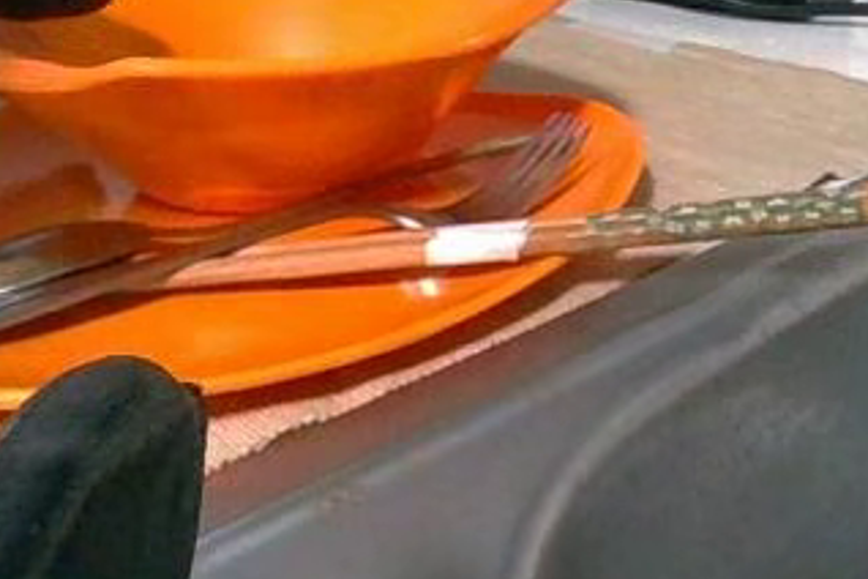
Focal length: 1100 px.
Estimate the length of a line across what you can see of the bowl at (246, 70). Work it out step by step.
Real size ≈ 14.3 cm
Edges: (35, 118), (562, 0)
Size in pixels = √((562 − 35)² + (118 − 0)²) = 540 px
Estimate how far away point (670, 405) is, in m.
0.249
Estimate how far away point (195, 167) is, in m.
0.285
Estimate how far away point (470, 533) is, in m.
0.194
